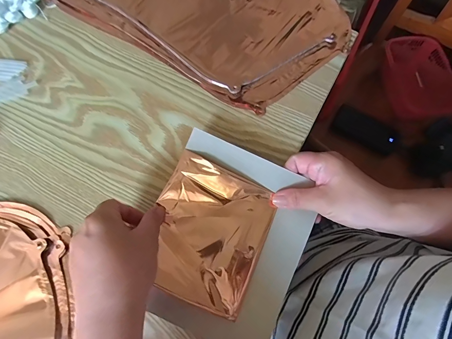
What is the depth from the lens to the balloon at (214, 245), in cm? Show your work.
Opposite edges: (232, 172), (178, 298)
Actual size across the line of sight ≈ 14.6 cm
Apparent size = √((232 - 178)² + (298 - 172)²) = 137 px
Focal length ≈ 290 px
Depth = focal length · actual size / apparent size = 290 · 14.6 / 137 = 30.9 cm
